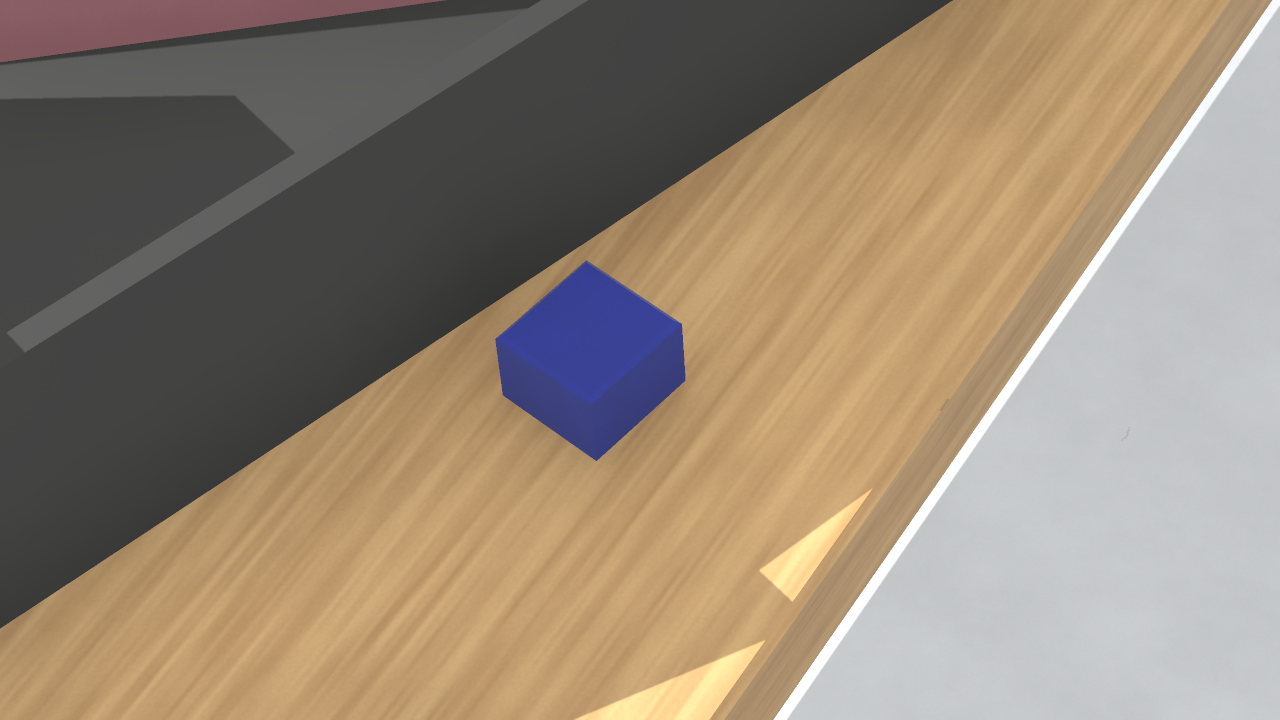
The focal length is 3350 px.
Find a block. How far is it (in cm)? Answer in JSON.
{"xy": [591, 359], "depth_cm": 72.9}
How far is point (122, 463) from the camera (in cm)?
71.3
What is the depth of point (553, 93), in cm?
73.6
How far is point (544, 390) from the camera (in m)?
0.734
